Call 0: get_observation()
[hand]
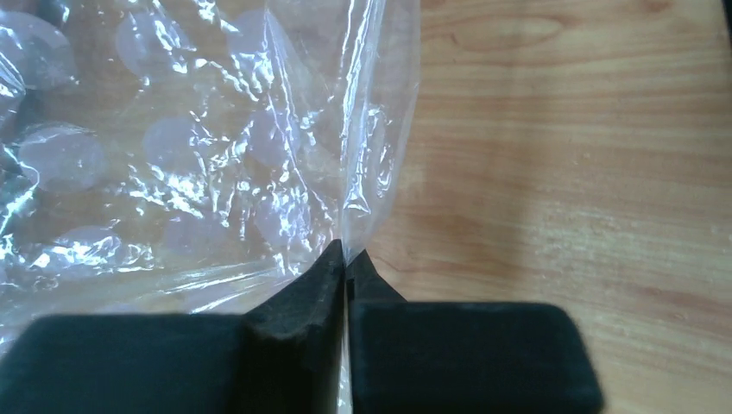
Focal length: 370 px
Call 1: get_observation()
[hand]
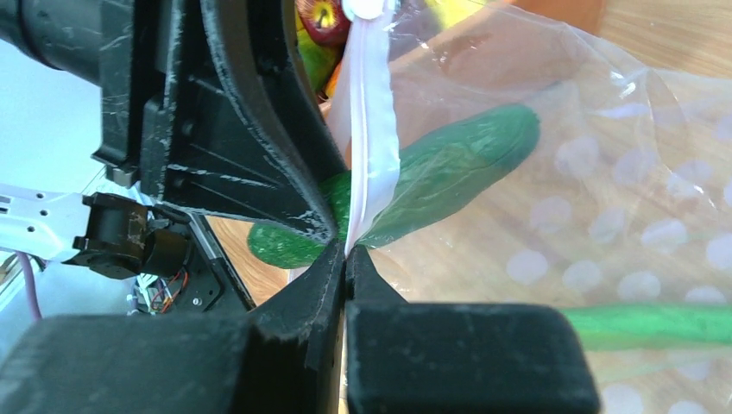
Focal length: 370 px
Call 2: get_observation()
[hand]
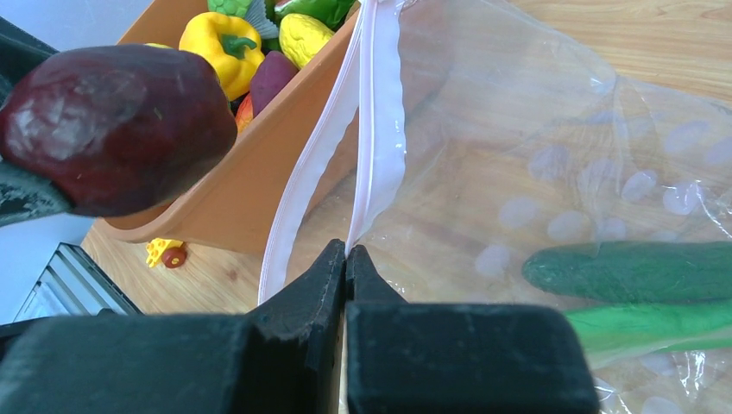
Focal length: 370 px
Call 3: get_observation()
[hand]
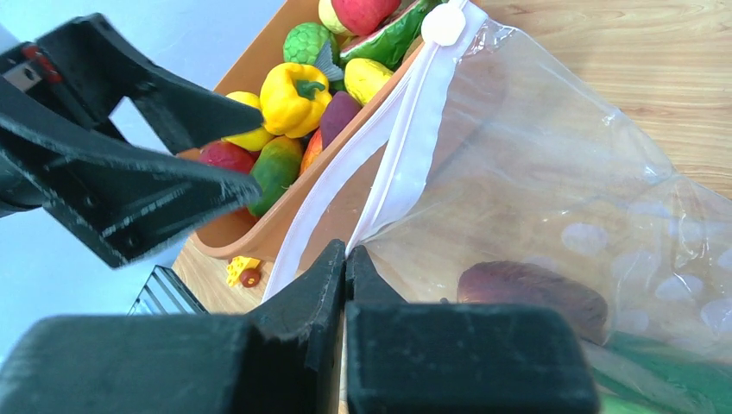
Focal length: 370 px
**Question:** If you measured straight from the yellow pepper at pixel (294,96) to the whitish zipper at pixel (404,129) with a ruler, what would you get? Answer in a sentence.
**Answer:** My estimate is 28.6 cm.

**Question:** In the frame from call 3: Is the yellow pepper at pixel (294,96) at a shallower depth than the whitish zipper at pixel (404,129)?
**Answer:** No.

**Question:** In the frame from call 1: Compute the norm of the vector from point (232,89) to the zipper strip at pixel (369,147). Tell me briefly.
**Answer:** 4.8 cm

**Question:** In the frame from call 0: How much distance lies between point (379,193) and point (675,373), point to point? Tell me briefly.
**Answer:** roughly 14.3 cm

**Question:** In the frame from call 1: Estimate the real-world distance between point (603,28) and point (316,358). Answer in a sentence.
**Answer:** I'd say 45.1 cm.

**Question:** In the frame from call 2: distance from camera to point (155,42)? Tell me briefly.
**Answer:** 43.2 cm or so.

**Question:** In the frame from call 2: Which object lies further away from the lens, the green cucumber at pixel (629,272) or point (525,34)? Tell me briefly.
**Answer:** Point (525,34), I'd say.

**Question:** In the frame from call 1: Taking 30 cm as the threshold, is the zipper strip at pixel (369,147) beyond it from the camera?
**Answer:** No.

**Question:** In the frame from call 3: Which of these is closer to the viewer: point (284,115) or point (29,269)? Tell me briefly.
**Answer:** Closer: point (284,115)

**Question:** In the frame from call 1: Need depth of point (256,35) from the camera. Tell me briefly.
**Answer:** Roughly 15.8 cm.

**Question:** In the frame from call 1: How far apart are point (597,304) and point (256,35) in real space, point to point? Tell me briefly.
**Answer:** Roughly 31.9 cm in a straight line.

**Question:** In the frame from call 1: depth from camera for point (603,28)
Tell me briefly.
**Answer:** 37.3 cm.

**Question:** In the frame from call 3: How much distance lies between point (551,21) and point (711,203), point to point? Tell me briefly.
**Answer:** Somewhere around 26.8 cm.

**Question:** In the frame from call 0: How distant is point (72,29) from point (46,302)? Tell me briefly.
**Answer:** Looks like 20.5 cm.

